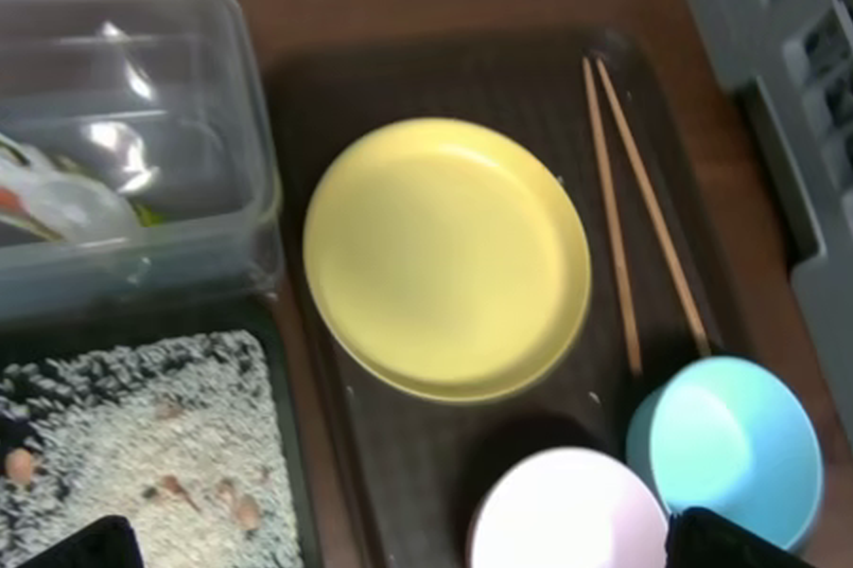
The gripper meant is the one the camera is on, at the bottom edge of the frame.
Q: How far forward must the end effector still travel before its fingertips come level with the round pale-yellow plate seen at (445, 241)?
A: 31.7 centimeters more.
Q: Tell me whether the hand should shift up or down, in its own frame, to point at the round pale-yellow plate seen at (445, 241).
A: The gripper should go down.
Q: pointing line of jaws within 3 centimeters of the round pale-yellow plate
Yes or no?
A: no
